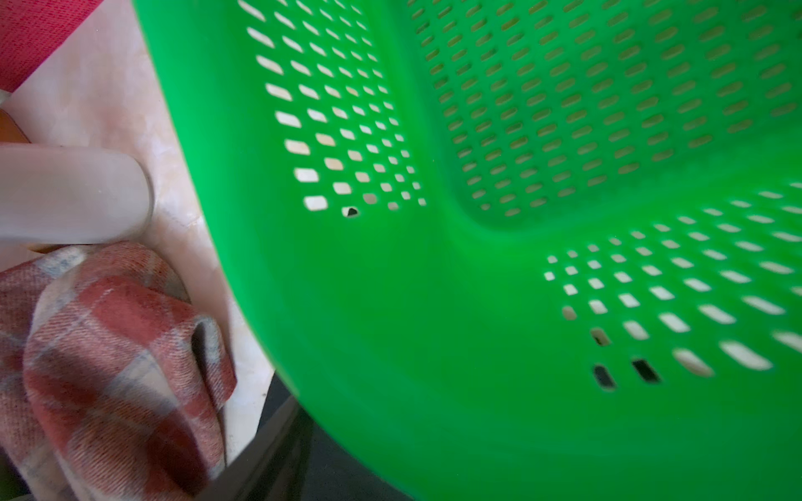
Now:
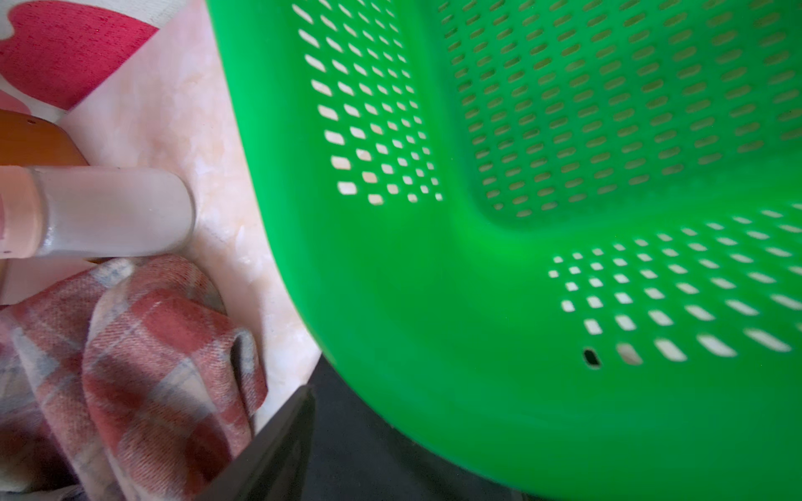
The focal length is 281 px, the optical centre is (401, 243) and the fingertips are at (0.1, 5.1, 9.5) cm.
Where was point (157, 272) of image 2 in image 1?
[110, 259]
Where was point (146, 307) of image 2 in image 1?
[95, 295]
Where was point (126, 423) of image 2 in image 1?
[76, 421]
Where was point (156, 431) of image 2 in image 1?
[112, 428]
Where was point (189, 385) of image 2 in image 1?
[149, 379]
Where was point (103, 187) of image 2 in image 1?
[46, 167]
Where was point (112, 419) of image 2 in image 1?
[59, 418]
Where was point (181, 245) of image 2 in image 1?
[139, 231]
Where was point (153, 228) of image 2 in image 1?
[106, 212]
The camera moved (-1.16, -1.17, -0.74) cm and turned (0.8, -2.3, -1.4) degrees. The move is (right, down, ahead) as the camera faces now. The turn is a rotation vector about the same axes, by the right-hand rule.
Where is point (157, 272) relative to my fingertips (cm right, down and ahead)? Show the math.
Match in image 1: (110, 259)
Lens distortion: small
Corrected for the turn = (110, 259) rotated by (-0.8, 2.3, 1.4) degrees = (132, 256)
Disparity in x = 132 - 157 = -25 px
Pixels from centre = 132 - 401 = -269 px
Depth = (focal length * move right - pixels from centre * move ahead) / disparity = (281 * (-1.16) - (-269) * (-0.74)) / (-25) = (-325.96 - 199.06) / (-25) = -525.02 / (-25) = 21.0 cm
Right of the camera: about -18.3 cm
Down from the camera: about 2.0 cm
From the fingertips = (right, down, depth) - fingertips = (-18.3, 2.0, 21.0) - (0.1, 5.1, 9.5) = (-18.4, -3.1, 11.5) cm
Would the fingertips close on that exact spot? no
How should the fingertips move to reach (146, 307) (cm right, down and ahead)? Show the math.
Match in image 1: (95, 295)
Lens distortion: small
Corrected for the turn = (95, 295) rotated by (-0.8, 2.3, 1.4) degrees = (117, 290)
Disparity in x = 117 - 146 = -29 px
Pixels from centre = 117 - 401 = -284 px
Depth = (focal length * move right - pixels from centre * move ahead) / disparity = (281 * (-1.16) - (-284) * (-0.74)) / (-29) = (-325.96 - 210.16) / (-29) = -536.12 / (-29) = 18.5 cm
Right of the camera: about -16.9 cm
Down from the camera: about 3.9 cm
From the fingertips = (right, down, depth) - fingertips = (-16.9, 3.9, 18.5) - (0.1, 5.1, 9.5) = (-17.0, -1.2, 9.0) cm
Would the fingertips close on that exact spot? no
